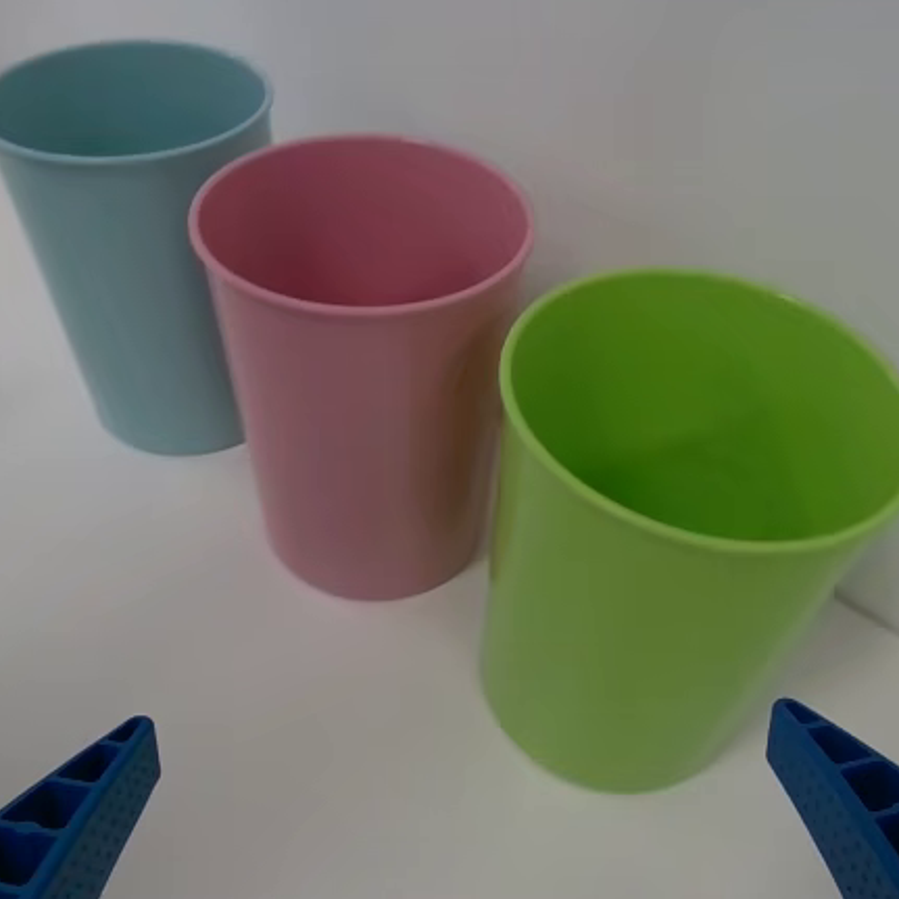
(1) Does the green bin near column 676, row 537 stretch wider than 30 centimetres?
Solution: No
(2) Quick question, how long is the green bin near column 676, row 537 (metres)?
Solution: In real life, the green bin near column 676, row 537 is about 0.257 metres long.
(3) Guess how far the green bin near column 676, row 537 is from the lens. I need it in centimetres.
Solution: From the lens, the green bin near column 676, row 537 is about 26.7 centimetres away.
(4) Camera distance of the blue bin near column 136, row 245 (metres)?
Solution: In camera coordinates, the blue bin near column 136, row 245 has a depth of 0.456 metres.
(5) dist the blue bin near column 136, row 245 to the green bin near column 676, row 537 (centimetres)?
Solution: The direct distance between the blue bin near column 136, row 245 and the green bin near column 676, row 537 works out to 35.0 centimetres.
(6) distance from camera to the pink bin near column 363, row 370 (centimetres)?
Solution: From where the picture was taken, the pink bin near column 363, row 370 is about 37.7 centimetres away.
